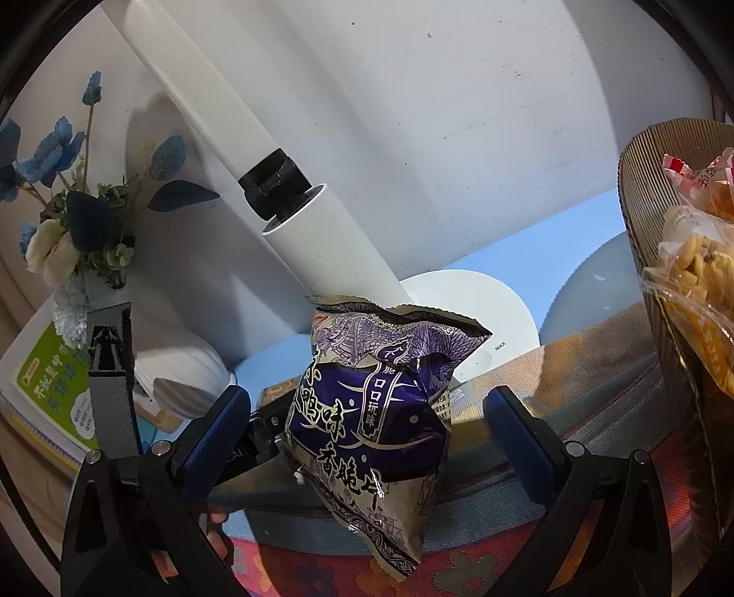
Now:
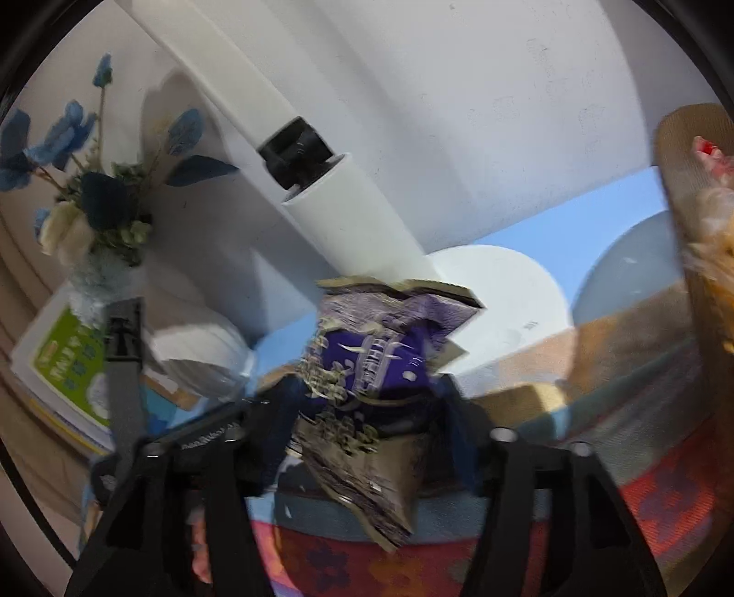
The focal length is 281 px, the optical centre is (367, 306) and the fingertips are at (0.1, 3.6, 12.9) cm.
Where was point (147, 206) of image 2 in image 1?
[130, 229]
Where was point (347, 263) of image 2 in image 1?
[326, 288]
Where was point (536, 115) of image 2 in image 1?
[508, 140]
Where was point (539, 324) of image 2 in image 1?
[509, 345]
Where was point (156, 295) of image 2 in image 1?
[138, 317]
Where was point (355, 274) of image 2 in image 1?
[341, 295]
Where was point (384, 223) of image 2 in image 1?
[361, 251]
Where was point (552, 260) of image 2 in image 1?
[520, 282]
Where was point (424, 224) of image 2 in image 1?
[398, 249]
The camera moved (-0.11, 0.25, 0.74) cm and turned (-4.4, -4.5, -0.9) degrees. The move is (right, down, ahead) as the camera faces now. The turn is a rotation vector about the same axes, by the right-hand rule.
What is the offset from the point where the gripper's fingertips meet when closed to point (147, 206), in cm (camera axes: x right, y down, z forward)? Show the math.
Match in image 1: (130, 229)
Lens distortion: too large to triangulate
Depth by eye ≈ 19.0 cm
Right of the camera ≈ -20.6 cm
Down from the camera ≈ -9.3 cm
From the fingertips = (right, down, depth) - fingertips = (-20.6, -9.3, 19.0) - (0.1, 3.6, 12.9) = (-20.7, -12.9, 6.1) cm
Is that point where the fingertips would close? no
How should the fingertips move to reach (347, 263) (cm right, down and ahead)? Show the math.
Match in image 1: (326, 288)
Lens distortion: small
With the camera's turn undone = (326, 288) rotated by (4.4, 4.5, 0.9) degrees = (349, 266)
Disparity in y = 266 - 263 = 3 px, too small to triangulate
Depth by eye ≈ 15.8 cm
Right of the camera = (x - centre x) × depth / focal length = (347 - 367) × 15.8 / 281 = -1.1 cm
Down from the camera = (y - centre y) × depth / focal length = (263 - 306) × 15.8 / 281 = -2.4 cm
From the fingertips = (right, down, depth) - fingertips = (-1.1, -2.4, 15.8) - (0.1, 3.6, 12.9) = (-1.2, -6.0, 2.9) cm
Is that point where the fingertips would close? no
